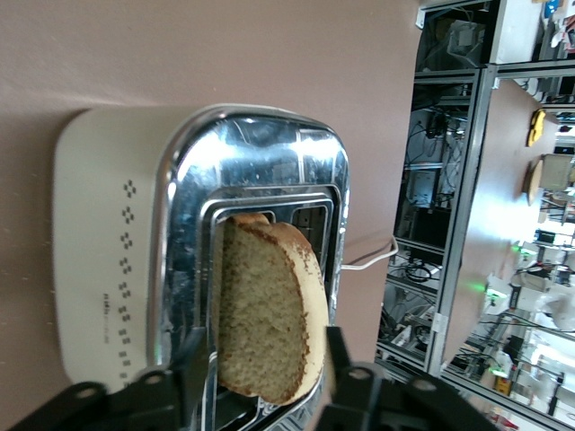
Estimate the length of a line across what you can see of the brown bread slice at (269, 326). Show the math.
Physical size ≈ 9.7 cm
Endpoints: (263, 399), (278, 222)
Size in pixels = sqrt((278 - 263)^2 + (399 - 222)^2) = 178 px
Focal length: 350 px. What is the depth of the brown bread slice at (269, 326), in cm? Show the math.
Distance = focal length * physical size / size in pixels = 350 * 9.7 / 178 = 19.1 cm
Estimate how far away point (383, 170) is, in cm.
66.2
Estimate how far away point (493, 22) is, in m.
1.095
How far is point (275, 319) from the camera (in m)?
0.175
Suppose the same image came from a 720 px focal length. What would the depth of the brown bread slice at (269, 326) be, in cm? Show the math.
Distance = focal length * physical size / size in pixels = 720 * 9.7 / 178 = 39.2 cm
